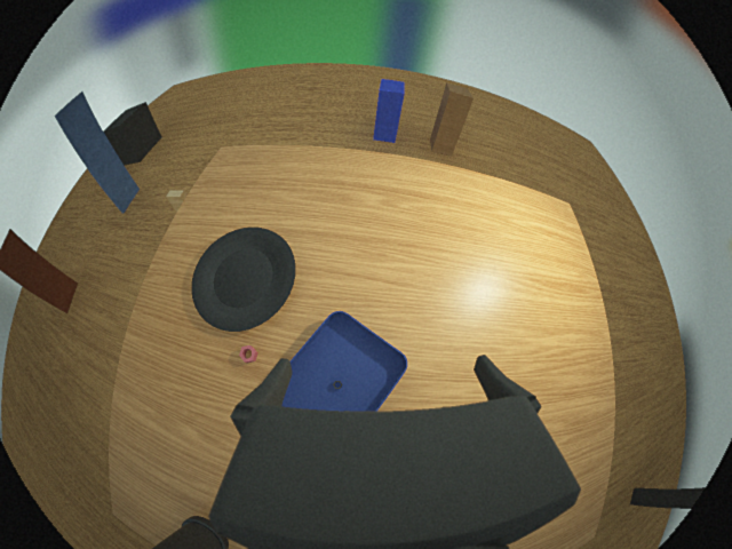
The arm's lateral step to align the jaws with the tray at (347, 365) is 4.1 cm left.
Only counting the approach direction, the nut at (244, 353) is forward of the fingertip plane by 19.1 cm.
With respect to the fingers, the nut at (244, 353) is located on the left.
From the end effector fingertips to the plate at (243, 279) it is 37.6 cm.
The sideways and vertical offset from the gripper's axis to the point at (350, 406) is 3.5 cm left and 20.8 cm down.
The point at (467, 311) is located 34.8 cm from the end effector's fingertips.
